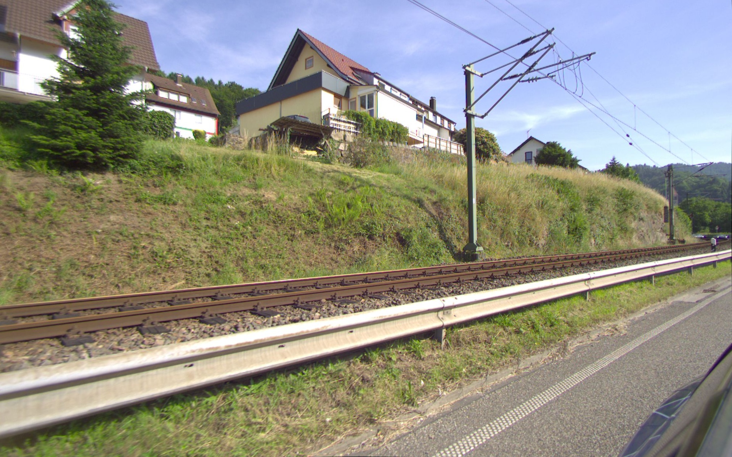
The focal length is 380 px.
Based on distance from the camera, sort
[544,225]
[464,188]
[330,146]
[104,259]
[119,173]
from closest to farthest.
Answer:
[104,259]
[119,173]
[464,188]
[544,225]
[330,146]

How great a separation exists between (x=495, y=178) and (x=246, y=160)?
41.8 ft

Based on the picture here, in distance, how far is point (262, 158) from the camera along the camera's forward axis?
50.4ft

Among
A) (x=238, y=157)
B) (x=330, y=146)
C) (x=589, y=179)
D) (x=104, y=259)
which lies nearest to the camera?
(x=104, y=259)

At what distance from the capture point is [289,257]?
11353mm

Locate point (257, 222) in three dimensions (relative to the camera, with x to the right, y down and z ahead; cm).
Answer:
(-342, -5, 1243)

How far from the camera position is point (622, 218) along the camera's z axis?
92.8 feet

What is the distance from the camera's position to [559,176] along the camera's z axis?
2433 cm

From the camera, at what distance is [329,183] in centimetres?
1562

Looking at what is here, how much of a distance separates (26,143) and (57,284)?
6371 mm

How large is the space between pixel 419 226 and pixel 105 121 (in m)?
11.0

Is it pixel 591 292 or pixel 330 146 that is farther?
pixel 330 146

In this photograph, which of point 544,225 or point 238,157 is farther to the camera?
point 544,225

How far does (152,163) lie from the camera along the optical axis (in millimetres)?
12609

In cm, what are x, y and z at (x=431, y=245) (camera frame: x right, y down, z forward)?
(259, 75, 1395)

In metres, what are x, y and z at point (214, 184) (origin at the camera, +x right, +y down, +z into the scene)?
(-5.12, -1.32, 13.20)

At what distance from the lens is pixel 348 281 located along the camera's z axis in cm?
777

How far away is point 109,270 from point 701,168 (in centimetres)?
4747

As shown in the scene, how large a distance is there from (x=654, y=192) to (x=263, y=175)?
139ft

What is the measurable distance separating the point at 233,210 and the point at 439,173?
10784mm

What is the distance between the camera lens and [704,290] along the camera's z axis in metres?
9.61

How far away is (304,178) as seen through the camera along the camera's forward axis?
15504 millimetres

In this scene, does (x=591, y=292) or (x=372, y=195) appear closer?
(x=591, y=292)
